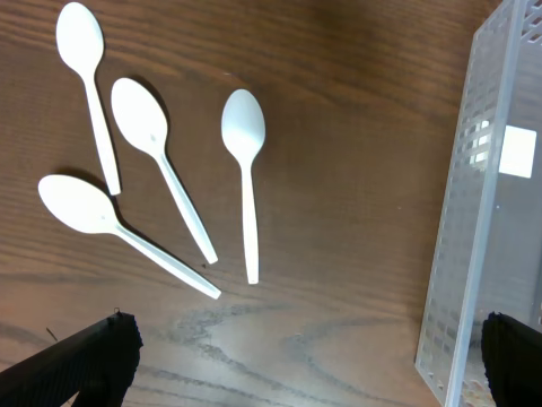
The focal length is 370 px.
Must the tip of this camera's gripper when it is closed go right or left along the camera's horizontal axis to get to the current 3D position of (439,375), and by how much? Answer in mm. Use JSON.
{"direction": "right", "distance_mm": 119}

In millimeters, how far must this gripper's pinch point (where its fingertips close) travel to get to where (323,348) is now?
245

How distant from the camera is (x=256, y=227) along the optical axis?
0.322 metres

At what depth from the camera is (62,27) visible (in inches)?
12.90

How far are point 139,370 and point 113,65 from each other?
261mm

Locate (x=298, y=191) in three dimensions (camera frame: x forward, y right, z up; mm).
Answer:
(323, 25, 10)

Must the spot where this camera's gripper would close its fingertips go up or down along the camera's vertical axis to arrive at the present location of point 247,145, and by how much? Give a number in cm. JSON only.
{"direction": "up", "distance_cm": 8.4}

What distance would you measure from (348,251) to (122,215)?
196mm

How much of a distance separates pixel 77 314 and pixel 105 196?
102 millimetres

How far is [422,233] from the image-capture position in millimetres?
321

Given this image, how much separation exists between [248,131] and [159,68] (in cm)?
9.6

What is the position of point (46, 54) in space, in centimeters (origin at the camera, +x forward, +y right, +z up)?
(32.9, -18.9, 12.6)

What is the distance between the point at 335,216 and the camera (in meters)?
0.322

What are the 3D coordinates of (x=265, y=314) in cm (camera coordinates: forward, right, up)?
(31.9, -0.4, -9.6)

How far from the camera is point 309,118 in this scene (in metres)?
0.325

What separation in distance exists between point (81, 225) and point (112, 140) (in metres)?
0.075

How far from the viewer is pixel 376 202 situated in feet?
1.057

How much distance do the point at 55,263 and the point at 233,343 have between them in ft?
0.532

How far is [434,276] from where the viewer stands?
312 millimetres

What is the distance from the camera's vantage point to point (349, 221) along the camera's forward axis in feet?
1.055

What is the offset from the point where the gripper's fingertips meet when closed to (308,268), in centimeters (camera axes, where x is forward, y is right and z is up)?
(22.6, 2.5, -2.3)

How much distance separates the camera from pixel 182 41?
1.079 ft
